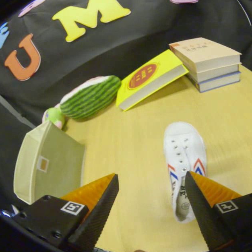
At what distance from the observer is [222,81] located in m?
0.307

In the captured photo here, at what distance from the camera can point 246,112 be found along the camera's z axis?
23.0cm

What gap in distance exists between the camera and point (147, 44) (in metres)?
0.528

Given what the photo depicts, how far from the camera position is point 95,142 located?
42.4cm

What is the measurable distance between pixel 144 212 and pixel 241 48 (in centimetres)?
109.8

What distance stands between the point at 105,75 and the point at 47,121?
46.8 cm

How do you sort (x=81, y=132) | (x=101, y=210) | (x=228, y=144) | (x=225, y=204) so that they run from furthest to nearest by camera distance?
(x=81, y=132) > (x=228, y=144) > (x=101, y=210) > (x=225, y=204)

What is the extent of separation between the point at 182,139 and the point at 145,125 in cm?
14.5

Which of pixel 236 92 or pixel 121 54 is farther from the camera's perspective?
pixel 121 54

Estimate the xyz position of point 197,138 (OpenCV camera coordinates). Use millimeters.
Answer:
(146, 31, 239)

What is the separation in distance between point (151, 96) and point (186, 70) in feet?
0.565

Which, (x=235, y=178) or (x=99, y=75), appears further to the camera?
(x=99, y=75)

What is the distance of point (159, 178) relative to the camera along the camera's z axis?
10.00 inches

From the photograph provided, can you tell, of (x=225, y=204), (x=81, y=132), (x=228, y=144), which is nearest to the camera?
(x=225, y=204)

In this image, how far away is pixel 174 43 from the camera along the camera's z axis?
42.2cm

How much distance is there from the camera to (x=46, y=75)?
2.057 ft

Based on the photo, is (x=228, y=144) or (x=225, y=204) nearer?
(x=225, y=204)

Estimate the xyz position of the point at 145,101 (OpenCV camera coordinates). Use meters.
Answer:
(0.068, -0.101, 0.451)

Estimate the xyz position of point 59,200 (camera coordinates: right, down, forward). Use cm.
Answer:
(-5.7, 6.7, 7.6)

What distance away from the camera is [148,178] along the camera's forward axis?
0.873ft

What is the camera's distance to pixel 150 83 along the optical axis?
0.365 m

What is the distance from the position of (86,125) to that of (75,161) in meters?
0.186

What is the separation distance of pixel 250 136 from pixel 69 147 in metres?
0.506
